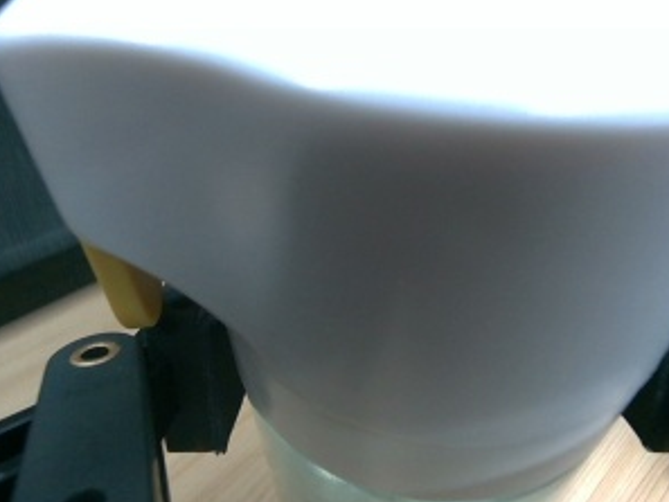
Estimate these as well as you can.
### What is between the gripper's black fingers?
A white, rounded container

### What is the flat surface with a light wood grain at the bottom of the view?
Table

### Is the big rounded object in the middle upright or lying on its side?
Upright

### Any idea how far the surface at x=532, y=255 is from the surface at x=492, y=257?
0.4 centimeters

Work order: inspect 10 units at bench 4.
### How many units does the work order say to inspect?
The work order says to inspect 10 units.

